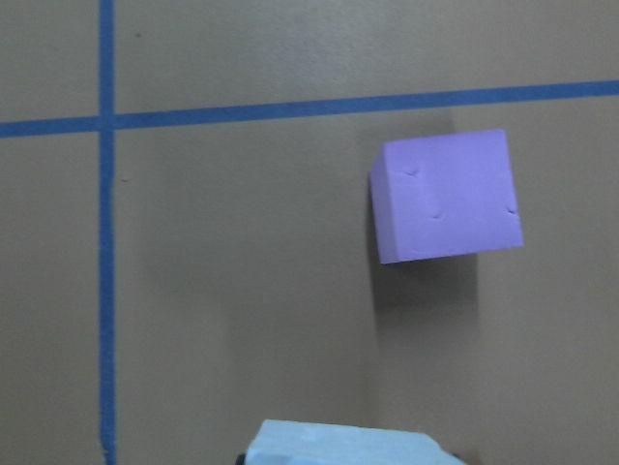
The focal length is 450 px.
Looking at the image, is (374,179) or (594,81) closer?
(374,179)

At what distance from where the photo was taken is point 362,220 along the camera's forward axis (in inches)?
11.02

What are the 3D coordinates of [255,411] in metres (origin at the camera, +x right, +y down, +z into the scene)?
(-0.032, 0.109, 0.269)

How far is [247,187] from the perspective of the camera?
11.09 inches

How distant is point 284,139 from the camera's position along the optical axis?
0.933 feet

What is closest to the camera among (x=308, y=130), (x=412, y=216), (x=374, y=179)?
(x=412, y=216)

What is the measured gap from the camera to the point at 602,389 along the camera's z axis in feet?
0.889

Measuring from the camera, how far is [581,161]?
0.284 metres

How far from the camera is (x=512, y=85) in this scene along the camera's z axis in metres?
0.288

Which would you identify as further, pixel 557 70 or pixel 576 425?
pixel 557 70

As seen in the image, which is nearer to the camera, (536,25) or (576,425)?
(576,425)

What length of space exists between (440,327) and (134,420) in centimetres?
19.4

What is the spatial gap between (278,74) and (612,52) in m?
0.219

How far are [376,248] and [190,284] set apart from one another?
0.387ft

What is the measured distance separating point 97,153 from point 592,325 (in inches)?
12.90

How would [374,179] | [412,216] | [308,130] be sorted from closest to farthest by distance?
[412,216] < [374,179] < [308,130]

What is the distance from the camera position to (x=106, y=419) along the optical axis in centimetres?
26.9

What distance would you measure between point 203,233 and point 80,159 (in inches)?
3.63

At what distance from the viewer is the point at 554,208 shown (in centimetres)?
28.1

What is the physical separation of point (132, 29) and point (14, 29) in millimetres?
78

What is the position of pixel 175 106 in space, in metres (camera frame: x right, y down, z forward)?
(-0.086, -0.080, 0.286)

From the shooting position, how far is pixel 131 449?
10.52 inches

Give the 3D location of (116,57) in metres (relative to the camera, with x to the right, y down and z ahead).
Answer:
(-0.125, -0.112, 0.289)
